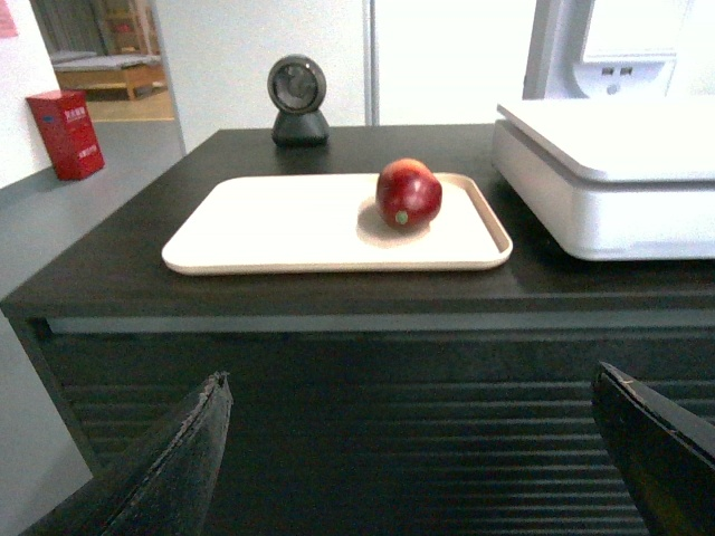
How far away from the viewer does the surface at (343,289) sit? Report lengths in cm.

35.4 cm

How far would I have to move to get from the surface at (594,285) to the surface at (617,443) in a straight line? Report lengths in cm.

28.3 cm

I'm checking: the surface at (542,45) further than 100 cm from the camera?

no

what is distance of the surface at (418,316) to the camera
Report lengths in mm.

352 mm

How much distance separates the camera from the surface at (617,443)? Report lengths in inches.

3.6 in

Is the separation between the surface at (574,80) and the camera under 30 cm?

no

